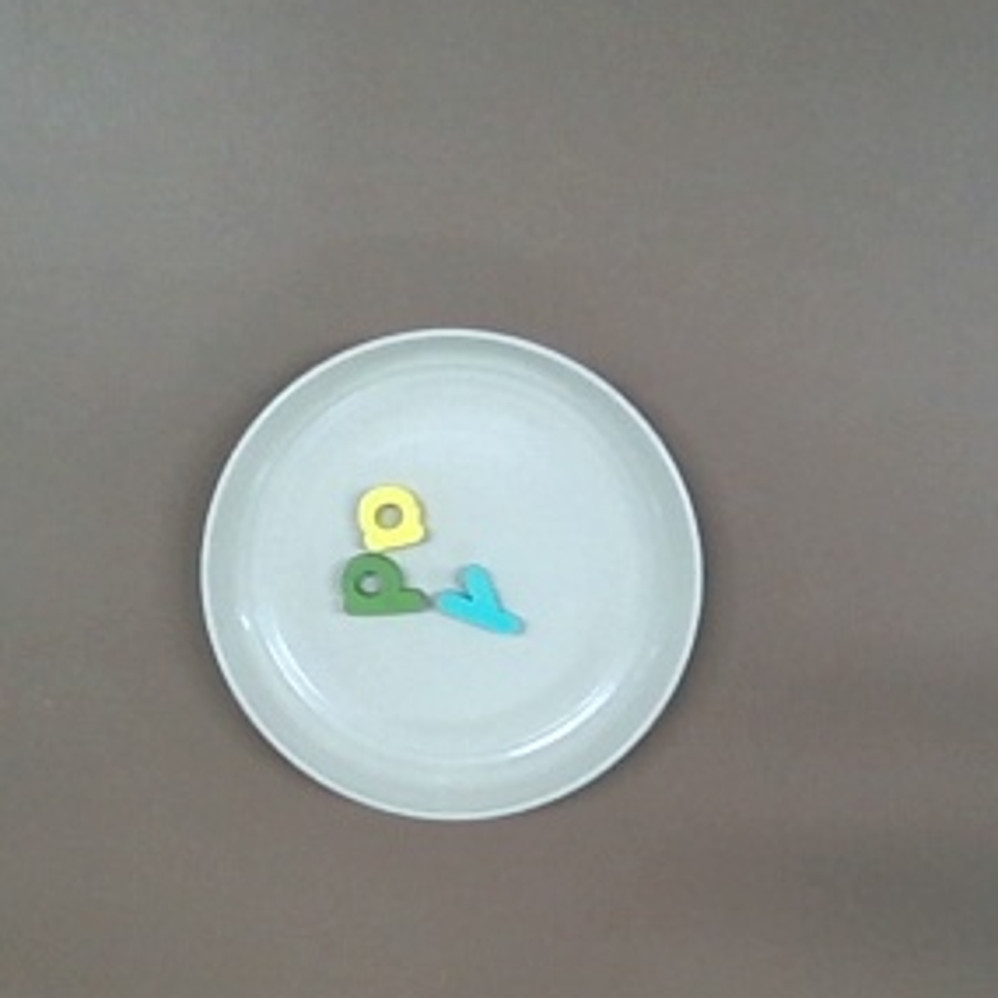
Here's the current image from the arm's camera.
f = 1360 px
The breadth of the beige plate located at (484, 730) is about 20.1 cm.
